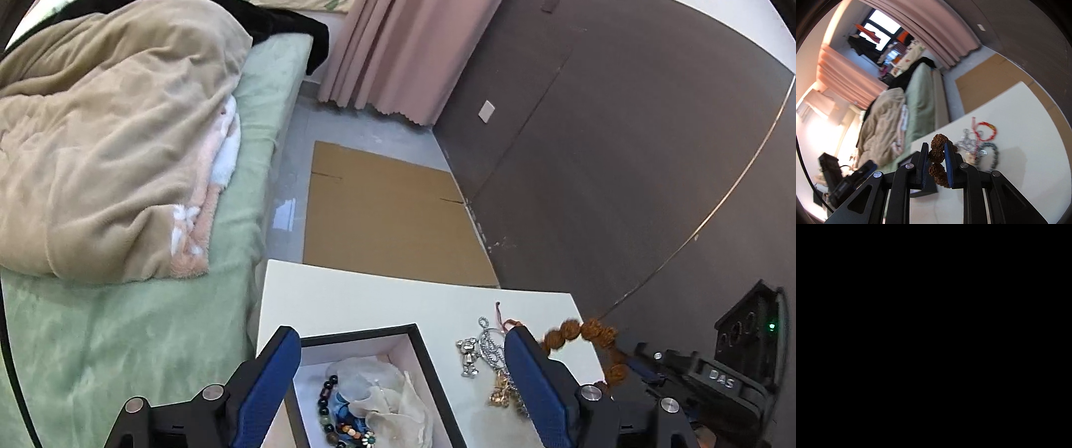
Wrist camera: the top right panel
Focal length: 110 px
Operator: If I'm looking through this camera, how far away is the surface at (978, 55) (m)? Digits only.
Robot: 1.21
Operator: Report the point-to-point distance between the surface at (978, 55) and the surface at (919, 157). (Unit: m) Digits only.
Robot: 1.56
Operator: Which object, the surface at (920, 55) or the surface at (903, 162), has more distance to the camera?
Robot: surface at (920, 55)
